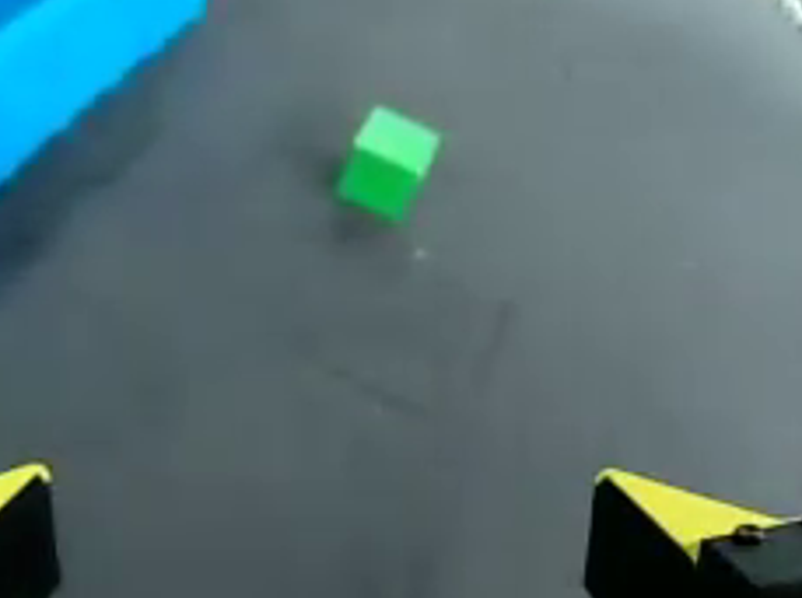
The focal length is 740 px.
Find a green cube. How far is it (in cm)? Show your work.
Pixel: (386, 166)
Edge pixels: (367, 211), (407, 122)
Size in pixels = sqrt((407 - 367)^2 + (211 - 122)^2) = 98 px
True size: about 4.0 cm
Depth = focal length * true size / size in pixels = 740 * 4.0 / 98 = 30.2 cm
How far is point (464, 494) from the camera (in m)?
0.232
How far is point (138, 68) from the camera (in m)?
0.331
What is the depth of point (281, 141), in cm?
32.3
